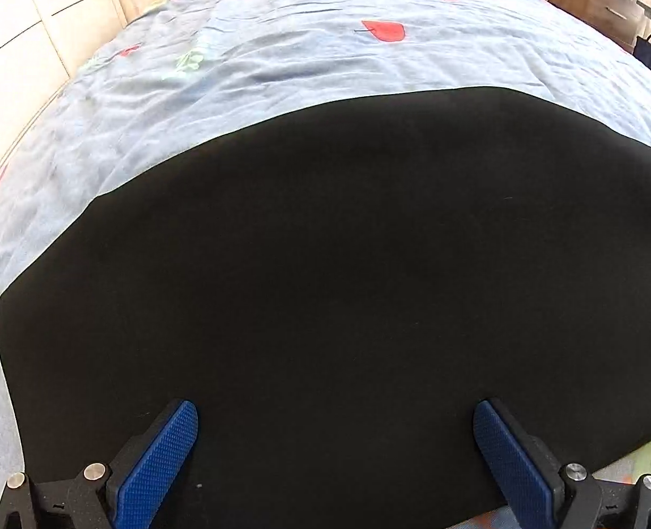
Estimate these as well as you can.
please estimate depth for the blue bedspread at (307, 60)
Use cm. Roughly 24 cm.
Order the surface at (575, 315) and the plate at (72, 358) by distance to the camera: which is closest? No plate in this image.
